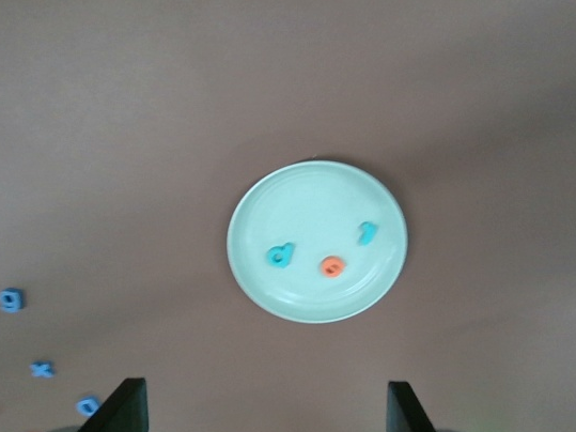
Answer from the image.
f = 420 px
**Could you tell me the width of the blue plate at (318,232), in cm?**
19.6 centimeters.

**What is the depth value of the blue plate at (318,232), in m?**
0.469 meters.

